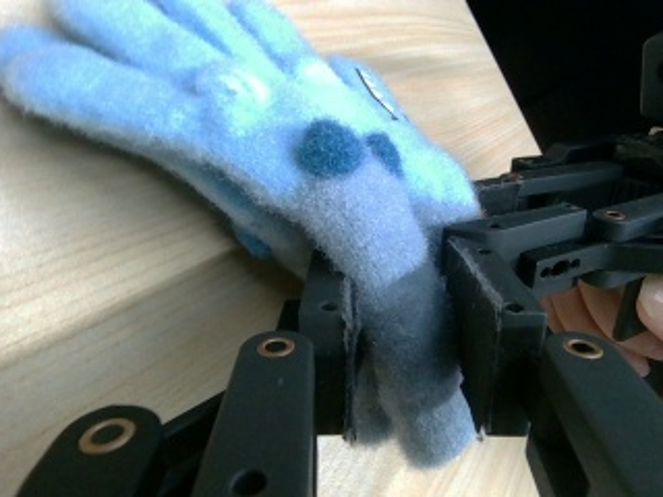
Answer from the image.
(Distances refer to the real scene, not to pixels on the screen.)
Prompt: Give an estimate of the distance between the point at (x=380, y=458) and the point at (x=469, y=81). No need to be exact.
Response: 26 centimeters

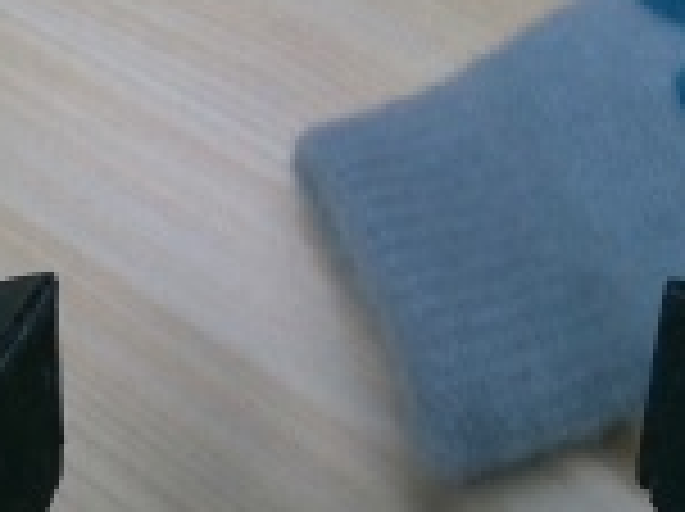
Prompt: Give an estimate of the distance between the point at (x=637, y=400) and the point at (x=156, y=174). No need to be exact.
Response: 8 centimeters

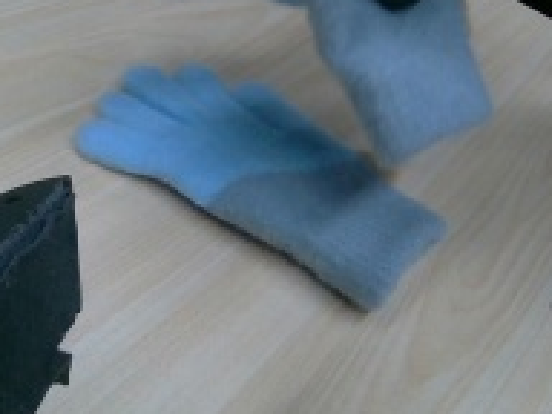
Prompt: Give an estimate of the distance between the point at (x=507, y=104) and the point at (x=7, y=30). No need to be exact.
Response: 26 centimeters

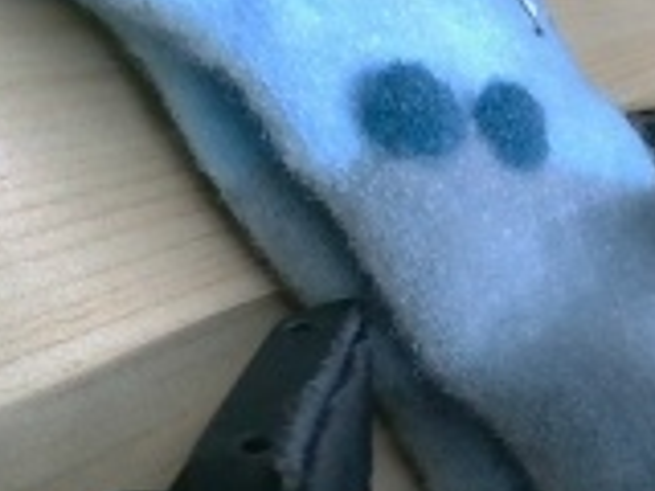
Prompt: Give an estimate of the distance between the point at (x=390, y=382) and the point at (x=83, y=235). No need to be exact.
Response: 4 centimeters

